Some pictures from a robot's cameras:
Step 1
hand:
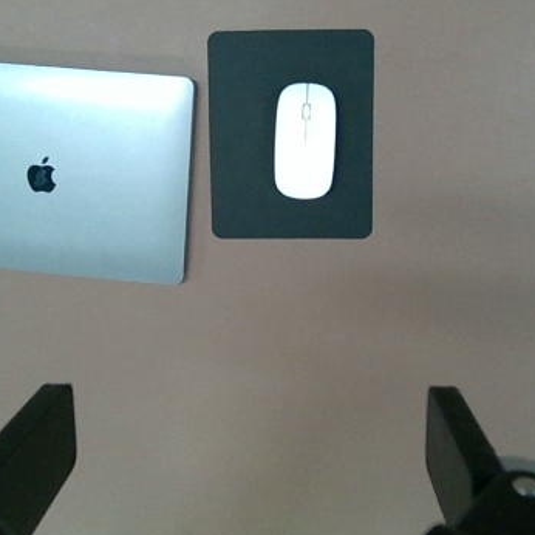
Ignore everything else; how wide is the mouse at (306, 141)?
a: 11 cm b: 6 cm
b
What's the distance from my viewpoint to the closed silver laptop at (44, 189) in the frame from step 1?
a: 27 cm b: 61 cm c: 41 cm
b
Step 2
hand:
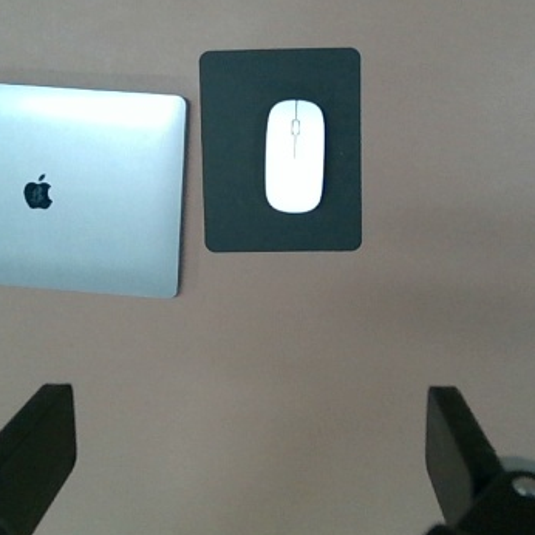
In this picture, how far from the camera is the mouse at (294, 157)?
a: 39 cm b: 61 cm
b
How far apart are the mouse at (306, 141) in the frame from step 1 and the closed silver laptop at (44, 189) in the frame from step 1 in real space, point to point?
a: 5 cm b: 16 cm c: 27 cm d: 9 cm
c
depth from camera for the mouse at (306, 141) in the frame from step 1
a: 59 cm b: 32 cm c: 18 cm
a
